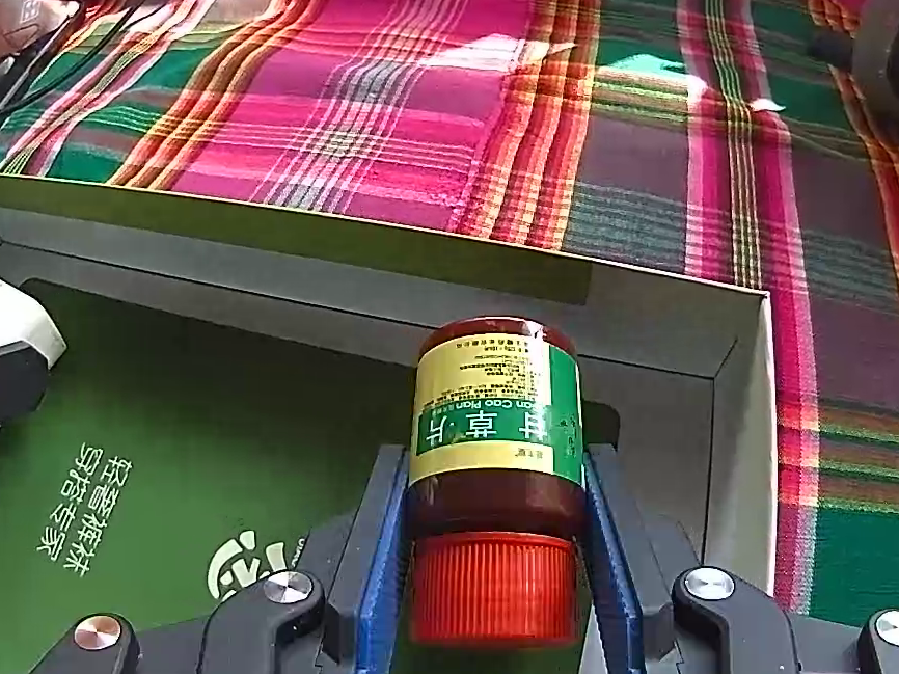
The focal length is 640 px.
- Would the red-capped jar go between two walls 10 millimeters apart?
- Nope
- Give me the range from the camera to the red-capped jar.
- 99 millimeters
